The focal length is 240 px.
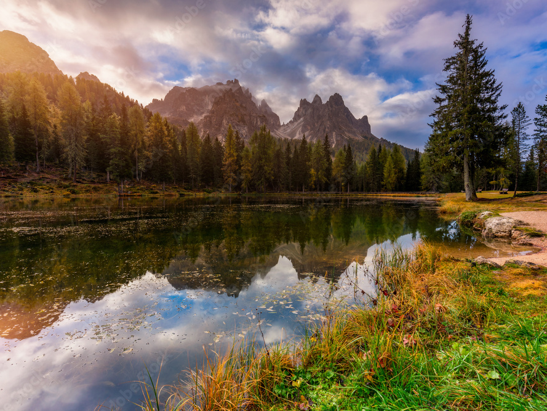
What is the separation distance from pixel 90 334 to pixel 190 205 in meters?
30.9

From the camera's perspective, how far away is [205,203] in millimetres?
40145

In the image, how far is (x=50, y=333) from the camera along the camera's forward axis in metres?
4.91

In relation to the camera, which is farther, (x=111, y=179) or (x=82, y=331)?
(x=111, y=179)

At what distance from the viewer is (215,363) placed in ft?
12.5

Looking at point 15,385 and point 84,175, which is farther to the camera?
point 84,175

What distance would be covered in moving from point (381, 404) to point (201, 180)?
234ft

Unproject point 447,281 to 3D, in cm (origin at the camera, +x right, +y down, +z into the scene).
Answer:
(433, 192, 617)

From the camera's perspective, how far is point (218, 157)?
2865 inches

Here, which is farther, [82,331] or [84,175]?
[84,175]

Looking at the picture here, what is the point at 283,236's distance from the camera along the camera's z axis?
49.4 ft

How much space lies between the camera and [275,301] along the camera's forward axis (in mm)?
6710

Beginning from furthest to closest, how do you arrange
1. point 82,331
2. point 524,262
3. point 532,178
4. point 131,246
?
point 532,178
point 131,246
point 524,262
point 82,331

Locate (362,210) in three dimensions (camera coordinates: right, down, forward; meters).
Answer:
(11.23, 0.63, 30.83)

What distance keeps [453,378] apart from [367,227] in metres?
16.4

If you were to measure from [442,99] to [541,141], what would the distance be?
17.8 m

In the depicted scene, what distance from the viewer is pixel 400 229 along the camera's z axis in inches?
698

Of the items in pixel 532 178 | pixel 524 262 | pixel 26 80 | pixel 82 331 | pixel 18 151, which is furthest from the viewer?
pixel 532 178

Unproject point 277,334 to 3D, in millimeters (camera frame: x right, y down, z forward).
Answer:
(74, 2757, 5124)

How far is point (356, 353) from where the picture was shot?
3834 millimetres

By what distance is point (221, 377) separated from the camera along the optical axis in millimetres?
3279

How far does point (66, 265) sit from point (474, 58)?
41.0m

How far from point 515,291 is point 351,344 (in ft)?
14.3
